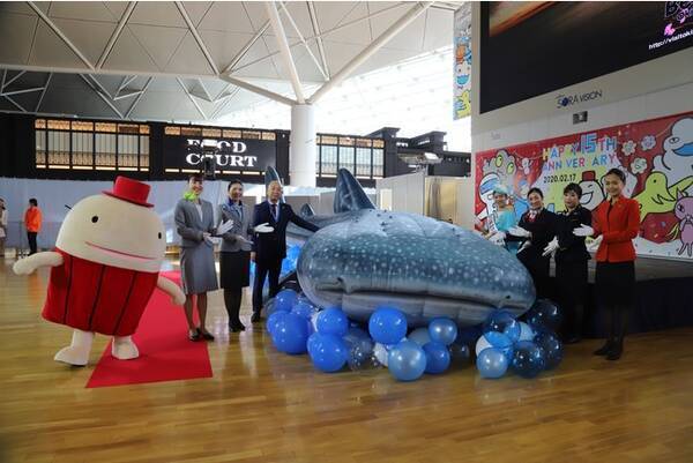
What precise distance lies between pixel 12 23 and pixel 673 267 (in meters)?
16.4

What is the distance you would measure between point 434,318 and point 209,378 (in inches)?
63.4

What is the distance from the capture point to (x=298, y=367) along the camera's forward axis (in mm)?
3543

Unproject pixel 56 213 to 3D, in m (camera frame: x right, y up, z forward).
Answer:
(-7.71, 0.49, 13.07)

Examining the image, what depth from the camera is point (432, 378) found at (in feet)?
10.9

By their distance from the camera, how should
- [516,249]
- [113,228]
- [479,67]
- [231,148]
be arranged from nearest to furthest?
[113,228], [516,249], [479,67], [231,148]

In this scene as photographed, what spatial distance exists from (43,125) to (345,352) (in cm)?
1709

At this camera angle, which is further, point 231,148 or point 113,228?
point 231,148

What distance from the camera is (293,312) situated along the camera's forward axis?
13.3 feet

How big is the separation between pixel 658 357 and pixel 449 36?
539 inches

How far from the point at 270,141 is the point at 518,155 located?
11.6 meters

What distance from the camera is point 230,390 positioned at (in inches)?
121

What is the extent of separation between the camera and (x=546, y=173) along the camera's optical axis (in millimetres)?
7801

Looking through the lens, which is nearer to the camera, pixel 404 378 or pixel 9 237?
pixel 404 378

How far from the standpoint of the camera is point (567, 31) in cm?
761

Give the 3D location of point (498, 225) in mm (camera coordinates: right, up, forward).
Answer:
(1477, 56, 4789)

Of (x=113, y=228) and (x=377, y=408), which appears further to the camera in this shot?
(x=113, y=228)

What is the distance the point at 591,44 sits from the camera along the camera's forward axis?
720cm

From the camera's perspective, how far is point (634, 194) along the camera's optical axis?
6359 millimetres

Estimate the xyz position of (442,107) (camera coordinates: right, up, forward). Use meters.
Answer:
(5.35, 6.86, 27.33)

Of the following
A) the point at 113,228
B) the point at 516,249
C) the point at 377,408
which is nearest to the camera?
the point at 377,408

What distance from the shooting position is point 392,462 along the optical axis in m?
2.16

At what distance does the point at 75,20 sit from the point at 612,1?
1319 centimetres
